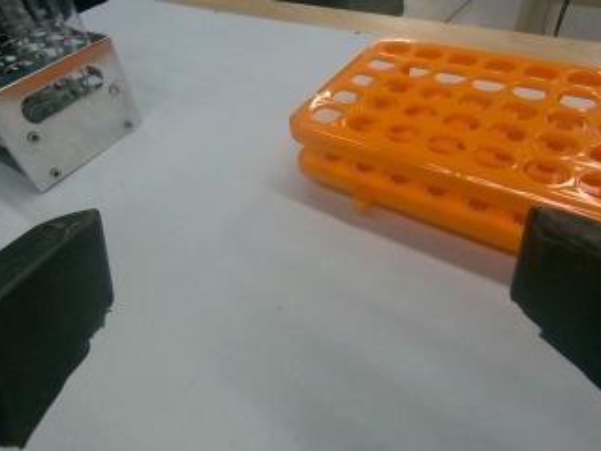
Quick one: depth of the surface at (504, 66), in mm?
257
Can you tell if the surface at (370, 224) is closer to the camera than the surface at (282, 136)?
Yes.
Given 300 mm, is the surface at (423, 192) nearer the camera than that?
Yes.
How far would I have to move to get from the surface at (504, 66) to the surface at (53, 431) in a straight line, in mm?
311
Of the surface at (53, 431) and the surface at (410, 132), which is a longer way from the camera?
surface at (410, 132)
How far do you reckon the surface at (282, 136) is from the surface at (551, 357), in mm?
217
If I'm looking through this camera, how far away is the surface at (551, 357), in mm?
178
